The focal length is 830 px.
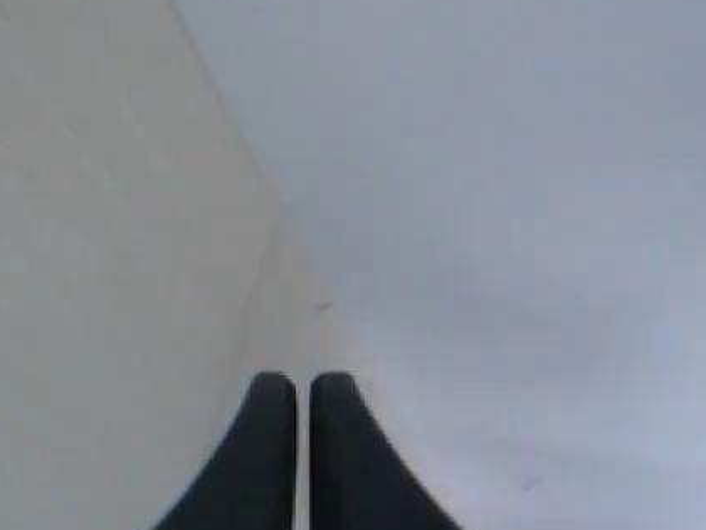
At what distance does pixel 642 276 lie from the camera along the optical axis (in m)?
0.538

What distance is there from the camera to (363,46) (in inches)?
17.89

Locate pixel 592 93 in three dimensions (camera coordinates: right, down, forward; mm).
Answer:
(127, -92, 444)

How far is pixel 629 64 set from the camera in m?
0.425

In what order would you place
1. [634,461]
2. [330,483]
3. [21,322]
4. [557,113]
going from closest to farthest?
1. [330,483]
2. [21,322]
3. [557,113]
4. [634,461]

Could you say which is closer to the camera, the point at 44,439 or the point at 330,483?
the point at 330,483

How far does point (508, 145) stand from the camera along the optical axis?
1.585 feet

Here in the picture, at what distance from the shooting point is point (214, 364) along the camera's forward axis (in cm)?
49.7

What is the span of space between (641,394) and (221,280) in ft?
1.075

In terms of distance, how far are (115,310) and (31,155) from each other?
0.091m

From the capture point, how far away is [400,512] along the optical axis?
8.3 centimetres

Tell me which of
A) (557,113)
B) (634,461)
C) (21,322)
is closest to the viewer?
(21,322)

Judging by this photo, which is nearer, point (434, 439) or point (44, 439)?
point (44, 439)

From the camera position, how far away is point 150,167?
1.452ft

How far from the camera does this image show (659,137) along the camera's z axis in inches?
17.94

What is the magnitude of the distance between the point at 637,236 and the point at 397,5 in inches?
8.18

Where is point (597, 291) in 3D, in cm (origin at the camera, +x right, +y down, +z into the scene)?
(16.1, 1.7, 55.8)

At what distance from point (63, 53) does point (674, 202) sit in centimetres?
34.4

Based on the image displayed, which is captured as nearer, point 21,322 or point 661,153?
point 21,322

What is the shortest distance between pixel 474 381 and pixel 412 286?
0.117 meters

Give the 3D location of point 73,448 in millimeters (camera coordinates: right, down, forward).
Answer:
(-127, 83, 379)

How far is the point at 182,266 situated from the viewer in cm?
46.8

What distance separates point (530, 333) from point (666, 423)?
13.5cm
